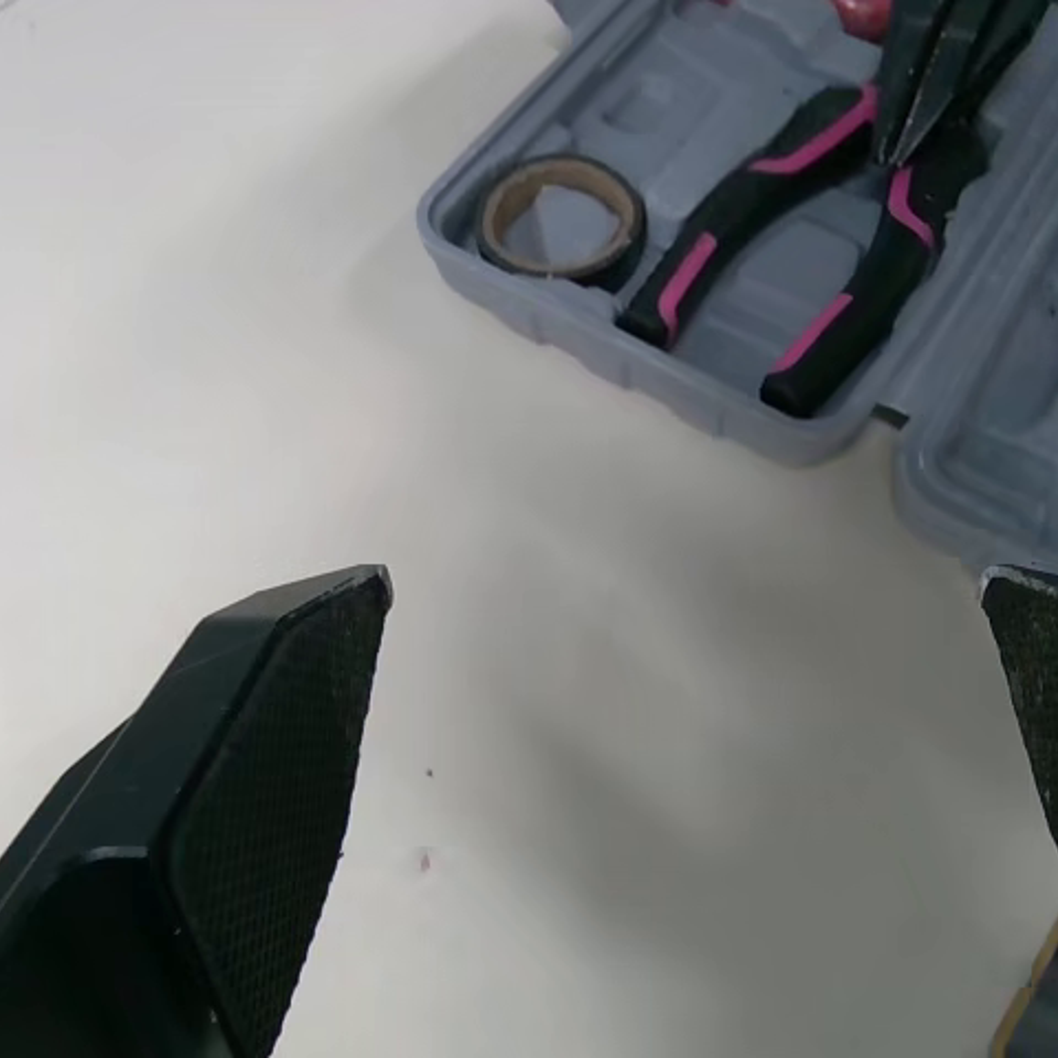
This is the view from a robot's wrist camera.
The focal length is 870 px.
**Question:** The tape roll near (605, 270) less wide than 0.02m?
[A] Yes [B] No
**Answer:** B

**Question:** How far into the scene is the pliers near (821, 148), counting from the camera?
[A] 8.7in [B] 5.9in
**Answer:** A

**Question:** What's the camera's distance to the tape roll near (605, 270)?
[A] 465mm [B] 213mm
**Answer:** B

